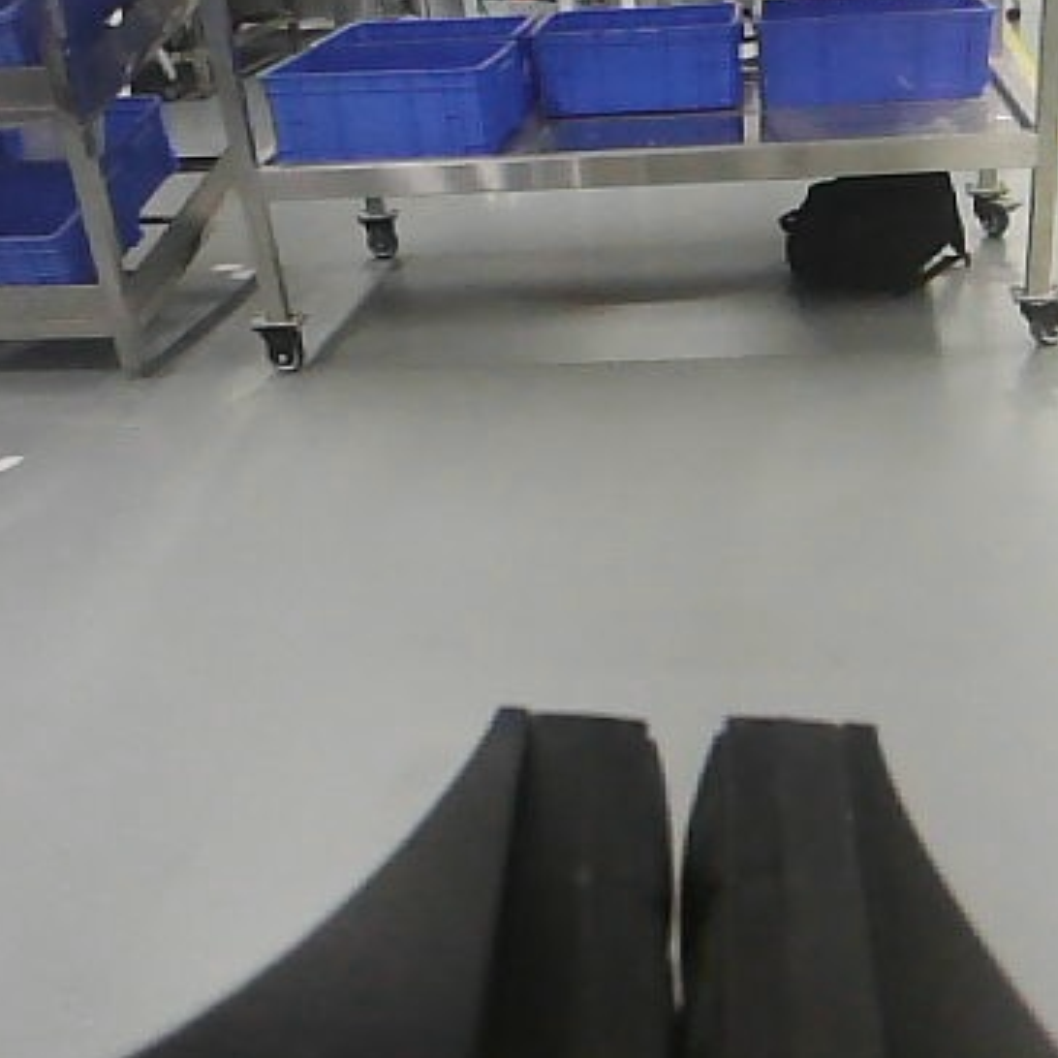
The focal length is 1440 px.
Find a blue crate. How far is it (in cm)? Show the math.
Location: (832, 47)
Edges: (763, 53), (989, 42)
Span in the image = sqrt((989 - 763)^2 + (53 - 42)^2) = 226 px
Real span ≈ 41.6 cm
Distance from the camera = focal length * real span / span in the image = 1440 * 41.6 / 226 = 265.1 cm
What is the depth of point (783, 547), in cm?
199.5
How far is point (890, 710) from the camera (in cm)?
164.8
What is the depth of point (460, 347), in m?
2.74
